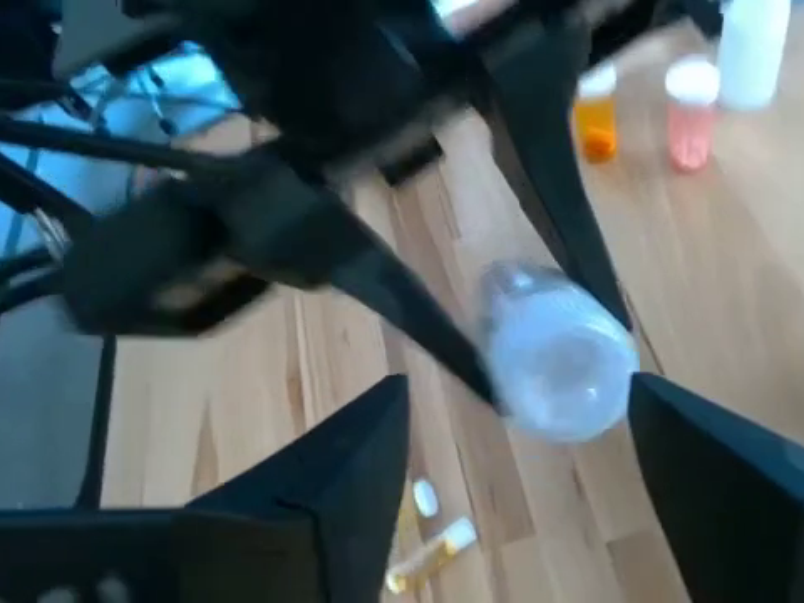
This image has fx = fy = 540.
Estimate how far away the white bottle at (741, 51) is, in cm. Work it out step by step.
Real size ≈ 3.4 cm
Opposite edges: (718, 48), (781, 58)
Size in the image = √((781 - 718)² + (58 - 48)²) = 64 px
Distance = focal length · real size / size in the image = 540 · 3.4 / 64 = 28.7 cm
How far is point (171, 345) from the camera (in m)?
0.579
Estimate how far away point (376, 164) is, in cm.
14.6
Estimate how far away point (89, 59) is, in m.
0.809
